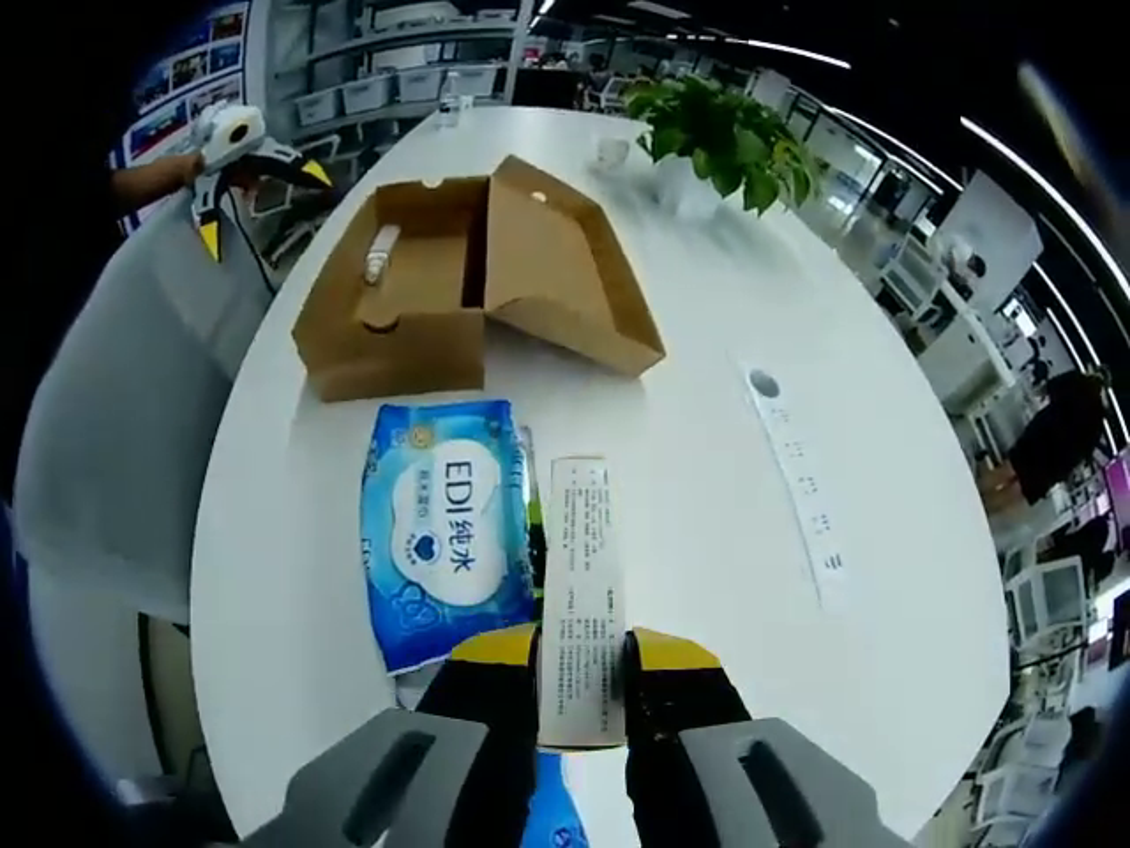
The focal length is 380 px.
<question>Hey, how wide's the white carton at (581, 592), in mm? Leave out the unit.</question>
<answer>26</answer>
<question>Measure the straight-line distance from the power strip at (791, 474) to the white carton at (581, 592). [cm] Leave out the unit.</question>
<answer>31.1</answer>
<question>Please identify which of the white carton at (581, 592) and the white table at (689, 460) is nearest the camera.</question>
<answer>white carton</answer>
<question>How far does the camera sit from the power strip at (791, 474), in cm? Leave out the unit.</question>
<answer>34.1</answer>
